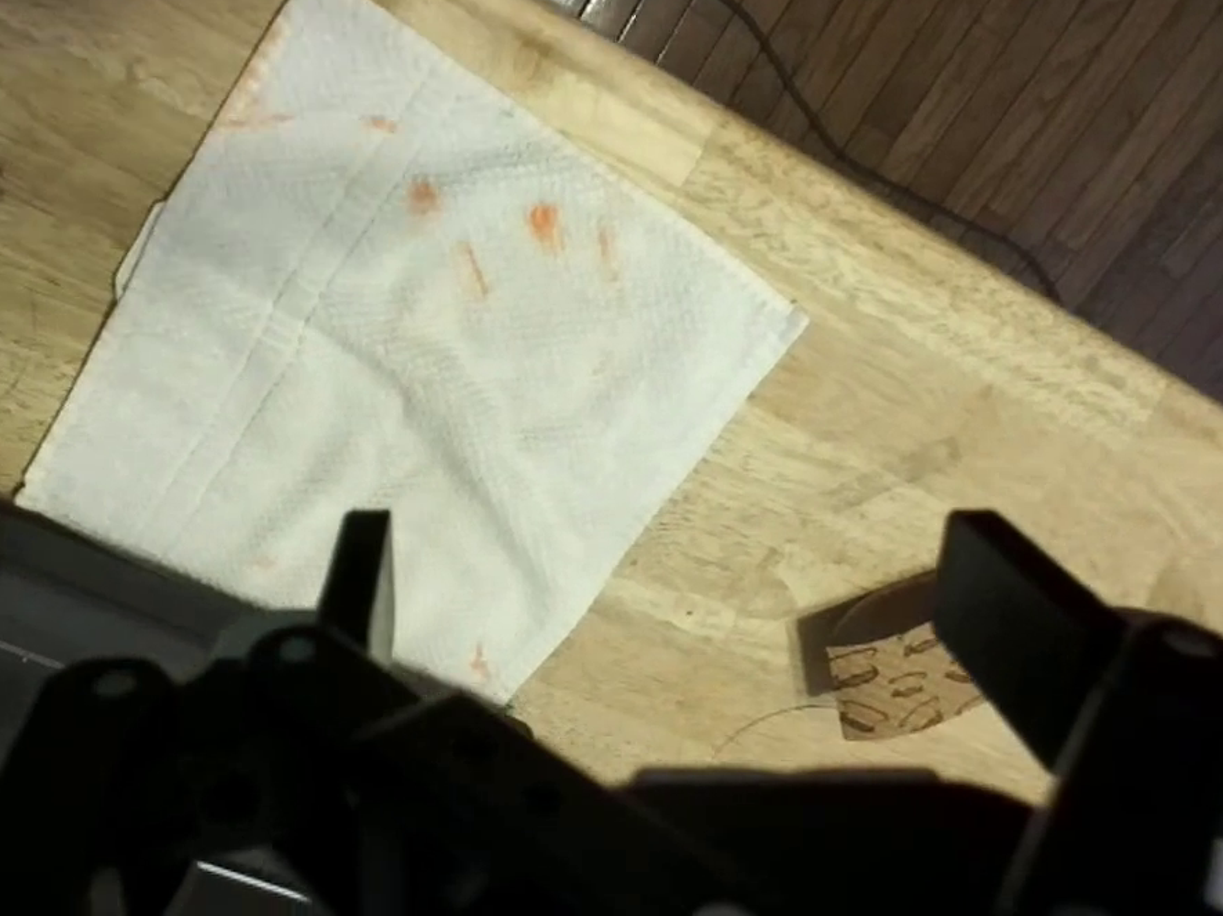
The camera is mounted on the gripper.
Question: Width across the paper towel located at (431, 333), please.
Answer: Best guess: 27.9cm.

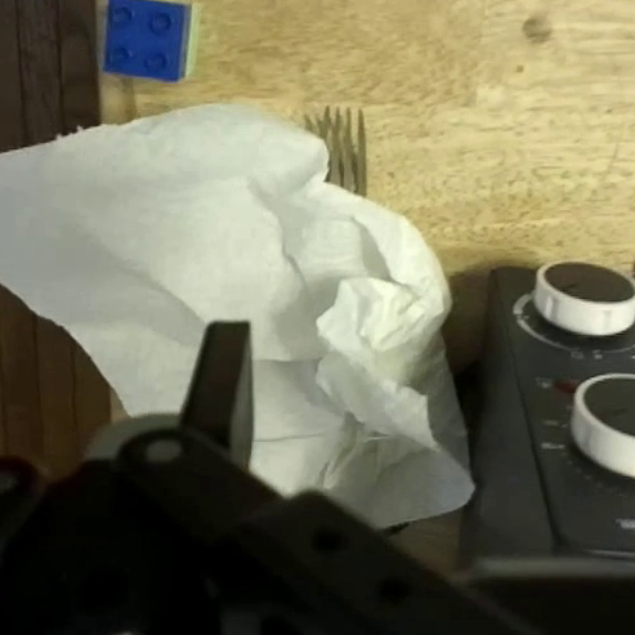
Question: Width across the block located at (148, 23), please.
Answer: Best guess: 3.5cm.

